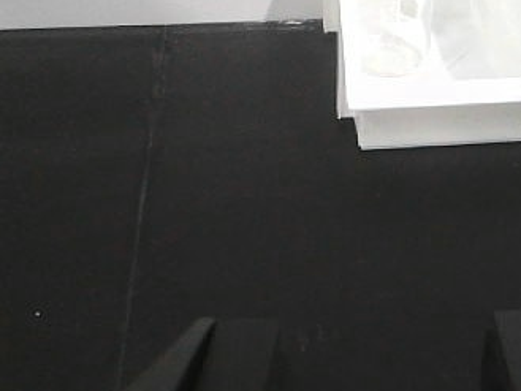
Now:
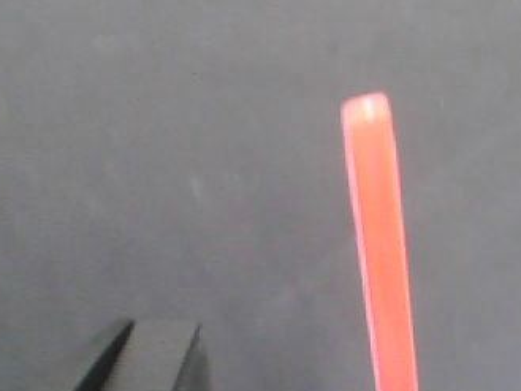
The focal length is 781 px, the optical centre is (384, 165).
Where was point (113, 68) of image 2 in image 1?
[393, 304]
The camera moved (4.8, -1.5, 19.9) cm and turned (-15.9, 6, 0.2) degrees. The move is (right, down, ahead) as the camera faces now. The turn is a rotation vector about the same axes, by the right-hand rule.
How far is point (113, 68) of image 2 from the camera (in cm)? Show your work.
Match in image 1: (393, 304)
Lens distortion: small
Without the rotation = (393, 304) rotated by (15.9, -6, -0.2) degrees = (311, 86)
Shift in x = 311 - 113 = 198 px
Pixels from centre = 311 - 384 = -73 px
Depth = (focal length × move right - pixels from centre × move ahead) / shift = (781 × 4.8 - (-73) × 19.9) / 198 = (3748.8 - (-1452.7)) / 198 = 5201.5 / 198 = 26.3 cm
